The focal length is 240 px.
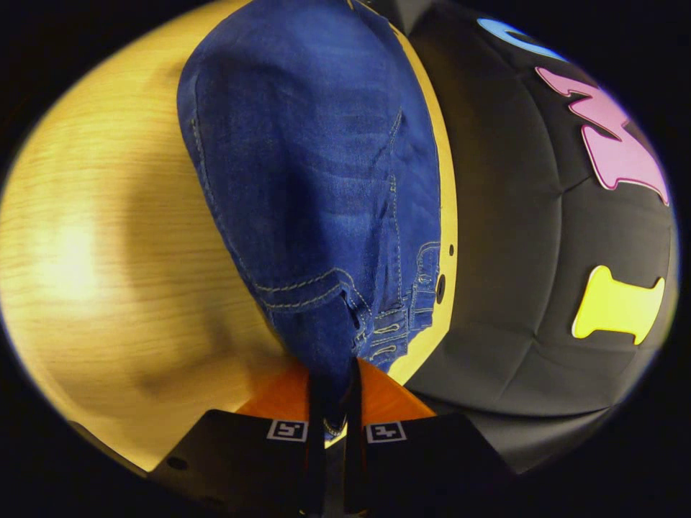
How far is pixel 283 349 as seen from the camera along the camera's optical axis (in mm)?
117

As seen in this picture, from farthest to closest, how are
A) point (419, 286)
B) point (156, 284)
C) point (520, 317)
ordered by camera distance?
point (520, 317) > point (419, 286) > point (156, 284)

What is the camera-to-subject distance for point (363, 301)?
0.144 metres

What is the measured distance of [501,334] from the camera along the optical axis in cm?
39.5

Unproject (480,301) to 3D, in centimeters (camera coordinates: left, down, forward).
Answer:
(-29.6, 10.3, 43.4)

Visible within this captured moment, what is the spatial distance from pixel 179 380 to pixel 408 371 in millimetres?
305

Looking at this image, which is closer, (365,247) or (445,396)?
(365,247)

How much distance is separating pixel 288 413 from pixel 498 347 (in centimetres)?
51.4

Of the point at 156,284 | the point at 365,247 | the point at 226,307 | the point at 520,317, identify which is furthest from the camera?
the point at 520,317

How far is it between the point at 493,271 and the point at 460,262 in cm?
8.0

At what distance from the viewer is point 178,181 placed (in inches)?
2.81

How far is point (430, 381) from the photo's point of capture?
513mm

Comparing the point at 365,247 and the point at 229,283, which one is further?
the point at 365,247

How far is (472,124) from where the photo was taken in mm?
359

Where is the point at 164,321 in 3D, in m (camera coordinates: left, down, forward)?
(0.073, 0.029, 0.069)

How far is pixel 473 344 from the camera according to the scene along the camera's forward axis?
0.444 m

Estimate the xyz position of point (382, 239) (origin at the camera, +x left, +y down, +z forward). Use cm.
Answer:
(-2.7, -1.6, 16.4)

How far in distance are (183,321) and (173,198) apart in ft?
0.190

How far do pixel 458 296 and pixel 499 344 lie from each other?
164 mm

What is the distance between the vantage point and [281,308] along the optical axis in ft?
0.343

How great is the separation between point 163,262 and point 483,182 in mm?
504

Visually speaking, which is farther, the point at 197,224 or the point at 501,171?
the point at 501,171

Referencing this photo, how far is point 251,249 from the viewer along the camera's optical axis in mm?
96
